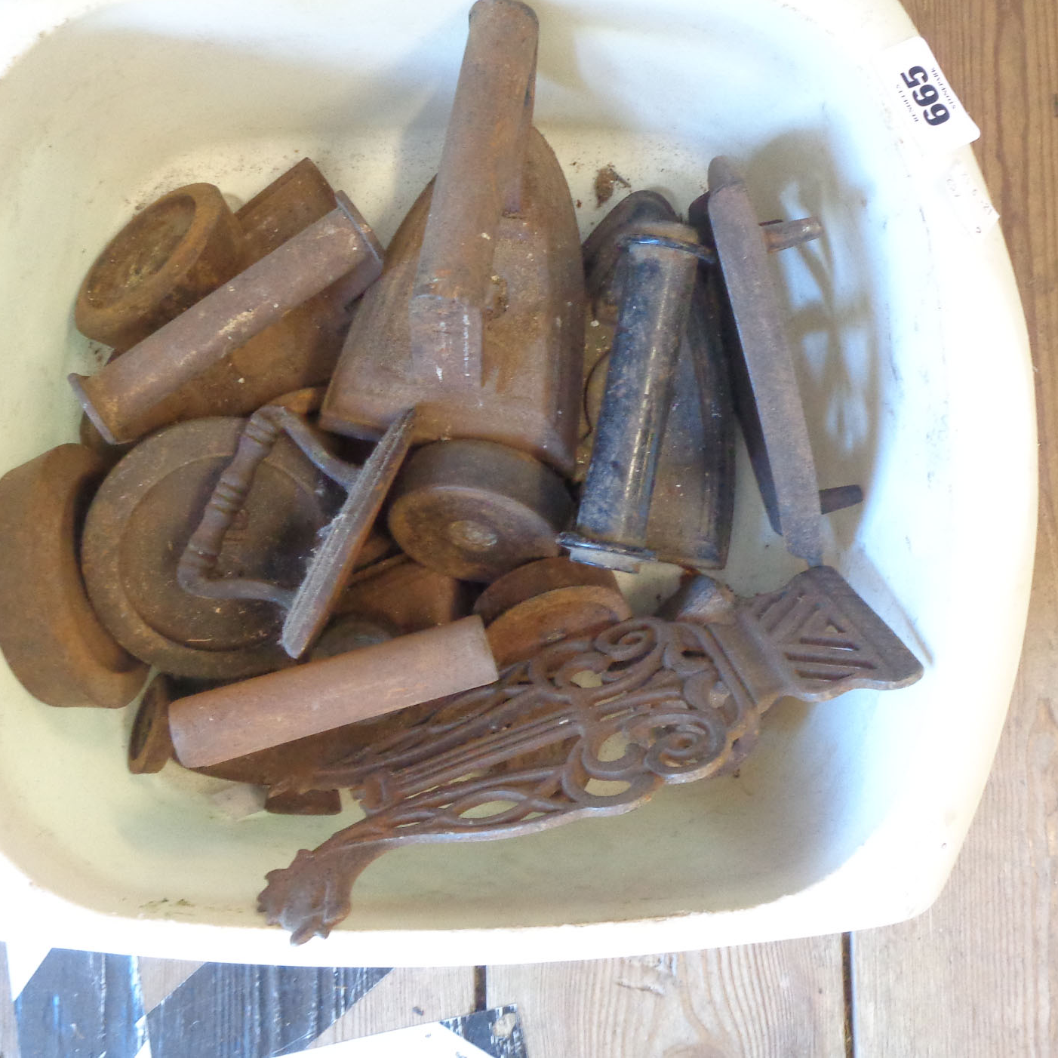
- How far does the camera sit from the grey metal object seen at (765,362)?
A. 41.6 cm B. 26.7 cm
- A
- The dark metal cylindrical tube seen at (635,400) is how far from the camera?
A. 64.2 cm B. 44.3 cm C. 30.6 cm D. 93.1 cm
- B
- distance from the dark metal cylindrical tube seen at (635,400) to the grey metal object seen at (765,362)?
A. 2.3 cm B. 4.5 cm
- B
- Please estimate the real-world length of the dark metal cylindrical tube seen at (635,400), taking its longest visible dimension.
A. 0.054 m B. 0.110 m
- B
